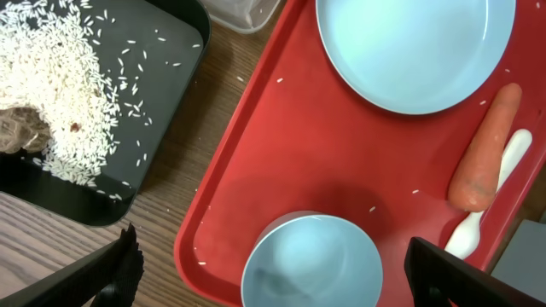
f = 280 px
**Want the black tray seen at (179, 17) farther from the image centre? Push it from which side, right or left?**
right

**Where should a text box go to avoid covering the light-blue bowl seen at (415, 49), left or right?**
left

